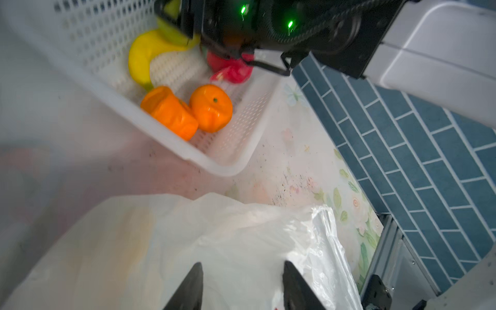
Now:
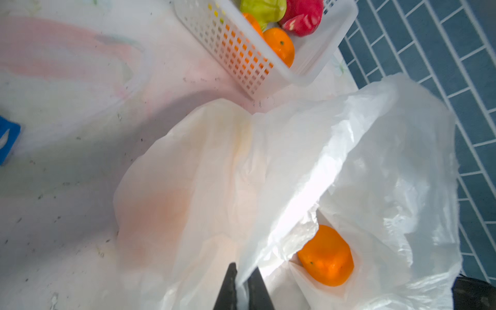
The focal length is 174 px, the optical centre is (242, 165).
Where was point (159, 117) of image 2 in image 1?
[79, 228]
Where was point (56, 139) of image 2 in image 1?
out of view
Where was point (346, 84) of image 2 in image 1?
[302, 112]
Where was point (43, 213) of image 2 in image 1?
out of view
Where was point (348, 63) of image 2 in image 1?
[303, 85]
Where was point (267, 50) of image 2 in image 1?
[187, 151]
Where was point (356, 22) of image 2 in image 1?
hidden
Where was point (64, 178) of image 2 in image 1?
out of view
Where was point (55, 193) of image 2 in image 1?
out of view
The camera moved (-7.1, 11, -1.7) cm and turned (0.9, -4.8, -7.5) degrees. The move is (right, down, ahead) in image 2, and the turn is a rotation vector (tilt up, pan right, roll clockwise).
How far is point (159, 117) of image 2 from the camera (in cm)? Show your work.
In image 1: (79, 228)
Lens distortion: small, but non-square pixels can throw off triangulation
Depth by eye ~ 23.9 cm
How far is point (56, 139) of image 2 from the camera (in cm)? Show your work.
In image 1: out of view, so can't triangulate
Depth by eye ~ 18.6 cm
